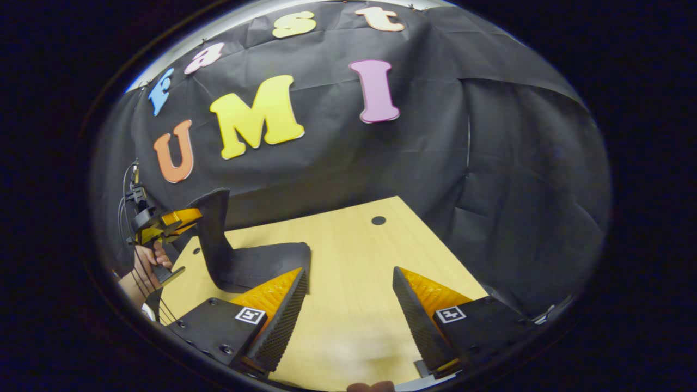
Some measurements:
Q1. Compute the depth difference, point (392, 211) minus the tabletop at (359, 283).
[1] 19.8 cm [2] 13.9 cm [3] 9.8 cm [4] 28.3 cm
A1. 4

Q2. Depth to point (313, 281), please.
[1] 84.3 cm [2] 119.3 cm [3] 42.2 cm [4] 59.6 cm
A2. 3

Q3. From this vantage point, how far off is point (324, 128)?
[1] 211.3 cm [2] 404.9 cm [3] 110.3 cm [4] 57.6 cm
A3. 4

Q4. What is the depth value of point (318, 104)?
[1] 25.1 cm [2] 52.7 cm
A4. 2

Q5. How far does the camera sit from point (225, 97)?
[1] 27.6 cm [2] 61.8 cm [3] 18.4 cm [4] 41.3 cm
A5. 4

